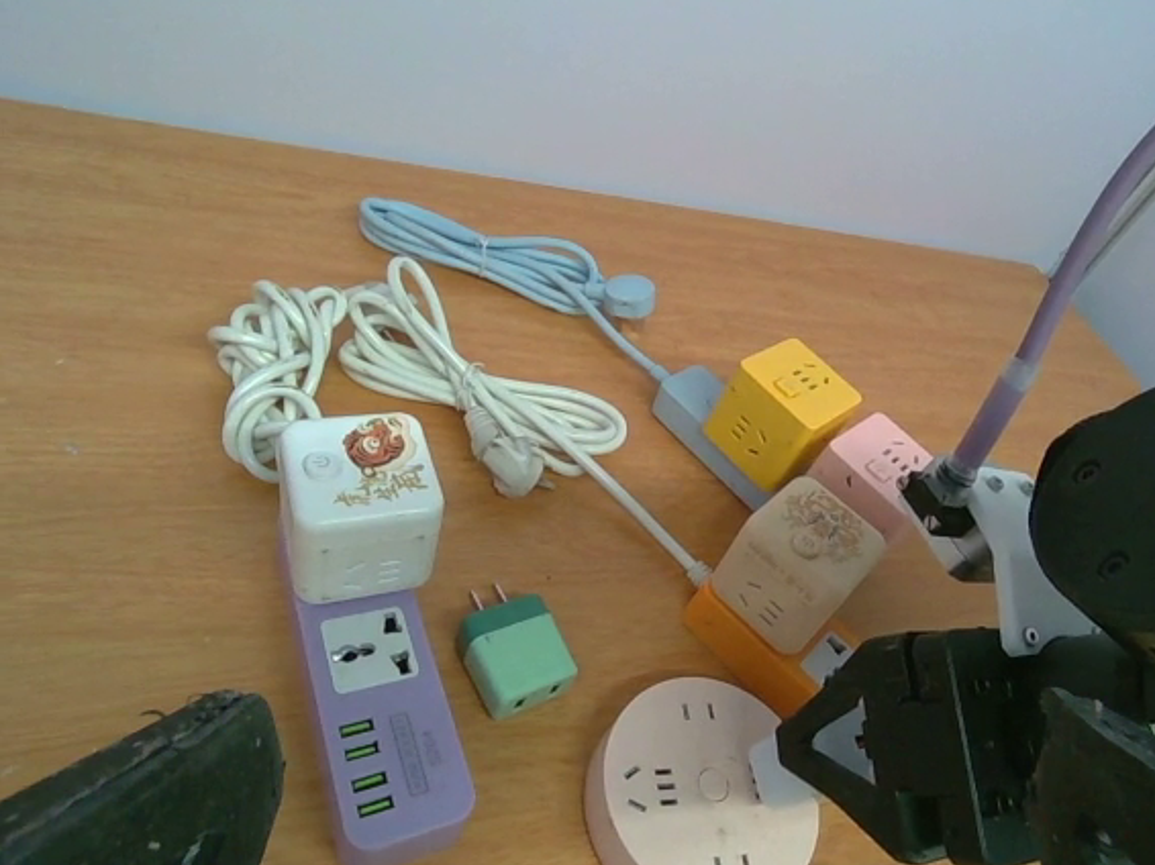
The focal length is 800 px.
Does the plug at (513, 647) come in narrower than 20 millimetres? Nope.
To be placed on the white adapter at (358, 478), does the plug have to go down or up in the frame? Up.
